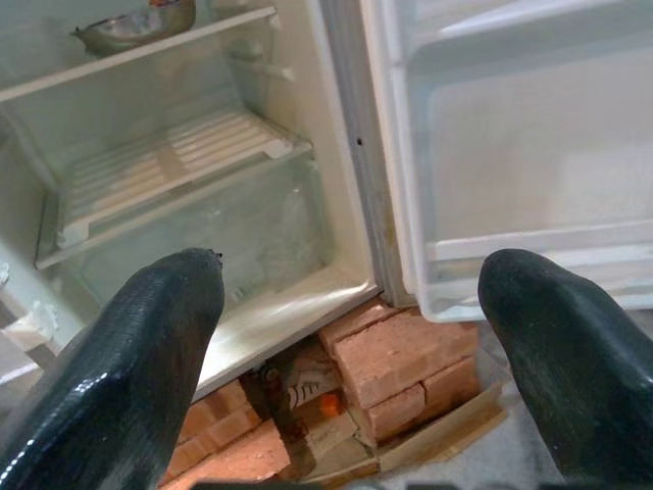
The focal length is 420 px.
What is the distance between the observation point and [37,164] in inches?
25.51

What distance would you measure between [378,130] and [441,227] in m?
0.14

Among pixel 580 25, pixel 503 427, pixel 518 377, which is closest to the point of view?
pixel 518 377

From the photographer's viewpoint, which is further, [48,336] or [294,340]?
[294,340]

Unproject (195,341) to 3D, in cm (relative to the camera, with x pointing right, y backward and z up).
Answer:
(-2.7, -8.5, -1.9)

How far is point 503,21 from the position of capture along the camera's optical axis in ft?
1.12

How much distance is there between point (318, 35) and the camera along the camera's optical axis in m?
0.45

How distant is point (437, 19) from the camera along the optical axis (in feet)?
1.18

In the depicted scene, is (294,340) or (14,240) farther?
(294,340)

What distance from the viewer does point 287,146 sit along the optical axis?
59.0 centimetres

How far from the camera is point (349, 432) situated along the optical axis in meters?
0.76

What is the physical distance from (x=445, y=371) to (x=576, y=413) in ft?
2.11

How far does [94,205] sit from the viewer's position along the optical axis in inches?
21.82

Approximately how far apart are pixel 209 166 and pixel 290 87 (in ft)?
0.51

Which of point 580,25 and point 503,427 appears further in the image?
point 503,427

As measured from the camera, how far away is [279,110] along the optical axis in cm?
64.8

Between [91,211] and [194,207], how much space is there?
0.428ft

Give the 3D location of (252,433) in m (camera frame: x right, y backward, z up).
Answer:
(-0.134, -0.717, -0.322)

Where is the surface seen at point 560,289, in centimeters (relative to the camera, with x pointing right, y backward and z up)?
(4.0, -7.2, -0.7)

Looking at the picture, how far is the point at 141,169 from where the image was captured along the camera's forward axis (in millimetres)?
607

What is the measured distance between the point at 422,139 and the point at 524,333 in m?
0.36

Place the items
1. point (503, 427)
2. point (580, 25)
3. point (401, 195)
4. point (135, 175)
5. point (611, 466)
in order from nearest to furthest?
point (611, 466) → point (580, 25) → point (401, 195) → point (135, 175) → point (503, 427)

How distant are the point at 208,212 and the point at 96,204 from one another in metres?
0.15
